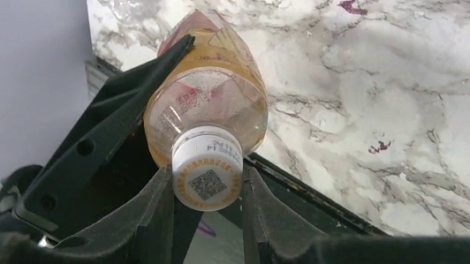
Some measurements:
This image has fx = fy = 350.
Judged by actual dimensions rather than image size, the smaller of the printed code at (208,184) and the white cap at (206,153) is the printed code.
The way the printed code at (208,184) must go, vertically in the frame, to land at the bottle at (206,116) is up.
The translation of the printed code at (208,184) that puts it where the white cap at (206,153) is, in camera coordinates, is 0.0 inches to the left, 0.5 inches up and 0.2 inches back.
